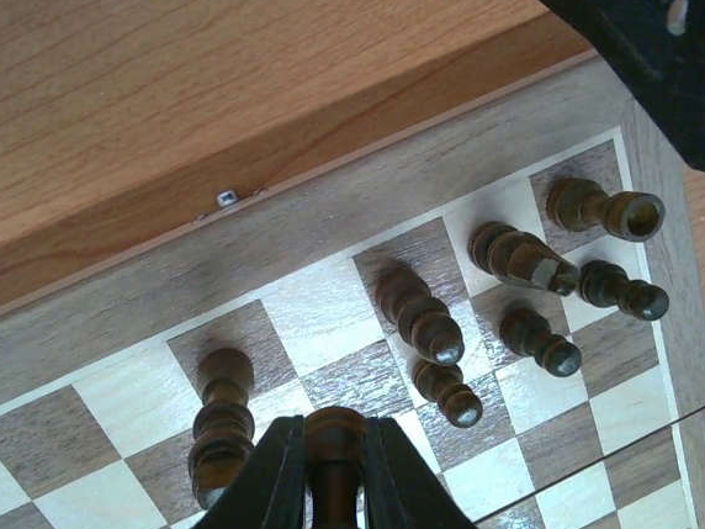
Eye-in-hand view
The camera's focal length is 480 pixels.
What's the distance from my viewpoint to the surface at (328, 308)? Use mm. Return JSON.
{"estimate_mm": 149}
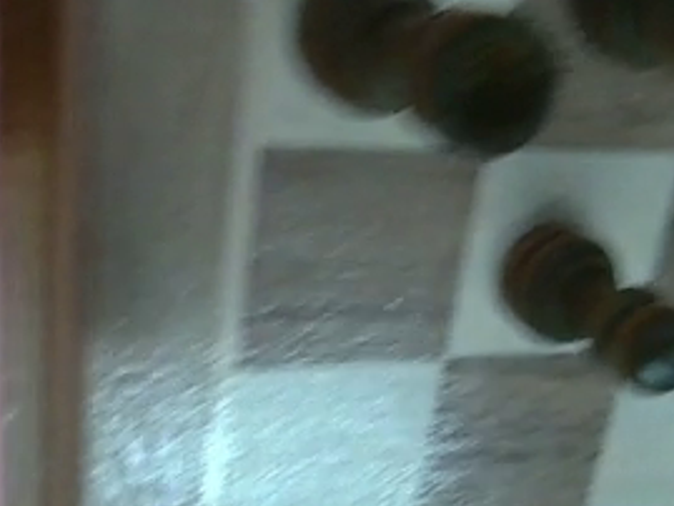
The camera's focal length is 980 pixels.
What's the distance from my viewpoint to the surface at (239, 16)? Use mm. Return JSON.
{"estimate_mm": 112}
